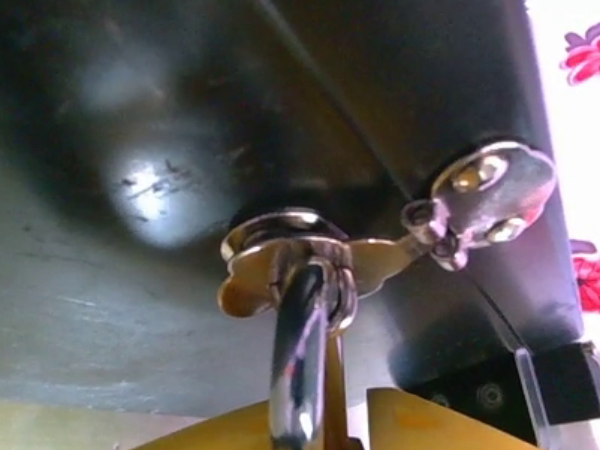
Query: Tell me the distance from the viewpoint to the metal hasp seen at (x=283, y=256).
(1) 4.7 inches (2) 3.0 inches
Result: (2) 3.0 inches
Query: Along the viewing direction, how far away is the point at (x=449, y=393)?
(1) 3.9 inches (2) 7.4 inches
Result: (2) 7.4 inches
Query: Quick sanity check: the point at (x=573, y=195) more than 14 inches out from the camera?
(1) Yes (2) No
Result: (1) Yes
Query: So how far away from us is the point at (x=493, y=166) in this picture?
(1) 4.3 inches (2) 10.2 inches (3) 6.6 inches (4) 2.8 inches
Result: (4) 2.8 inches
Query: distance from camera to the point at (x=440, y=446)?
(1) 6.3 inches (2) 2.9 inches
Result: (2) 2.9 inches
Query: If I'm looking through this camera, how far away is the point at (x=311, y=102)?
(1) 10.8 inches (2) 22.7 inches (3) 2.5 inches (4) 5.1 inches
Result: (3) 2.5 inches
Query: Estimate how far from the lens the point at (x=171, y=102) is.
(1) 6.3 inches (2) 2.4 inches (3) 3.9 inches (4) 1.5 inches
Result: (2) 2.4 inches
